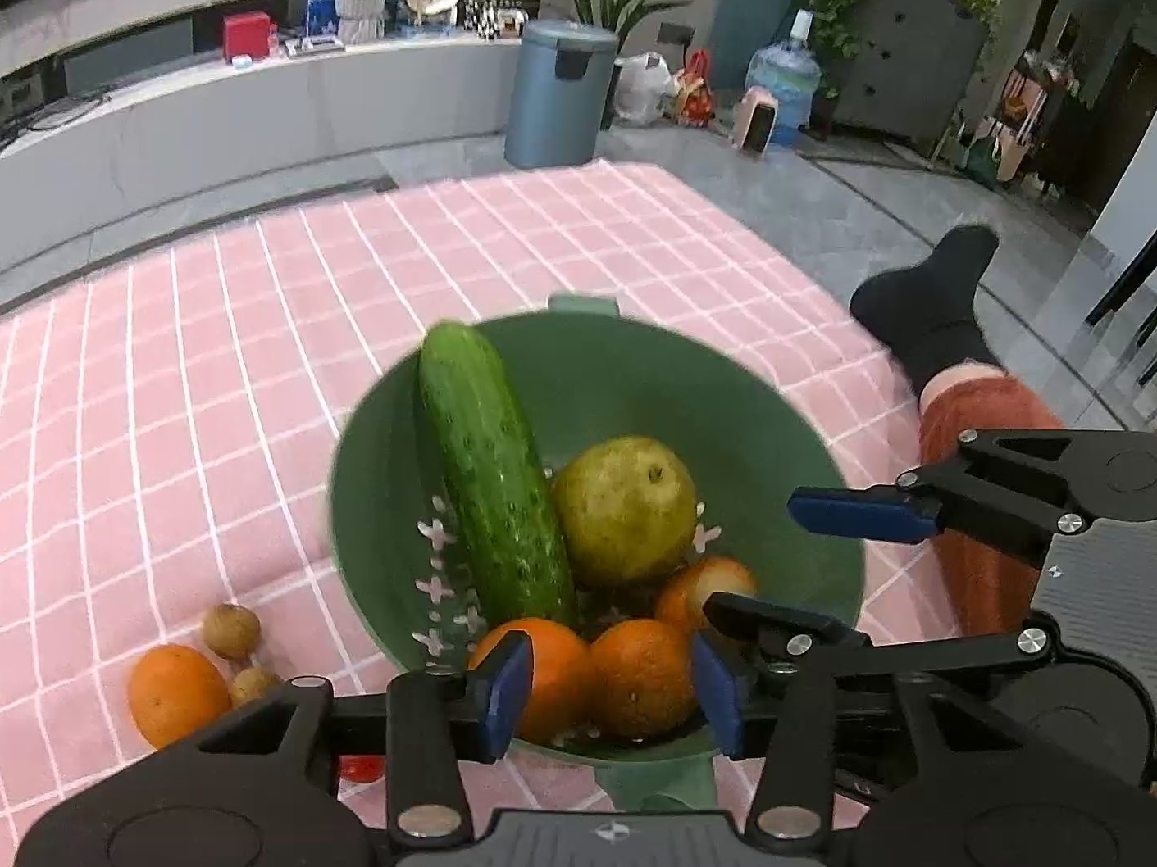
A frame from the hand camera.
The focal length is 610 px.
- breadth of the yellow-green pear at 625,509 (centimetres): 5
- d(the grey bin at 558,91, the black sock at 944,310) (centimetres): 125
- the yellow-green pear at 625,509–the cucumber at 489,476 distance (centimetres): 5
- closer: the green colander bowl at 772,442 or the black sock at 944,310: green colander bowl
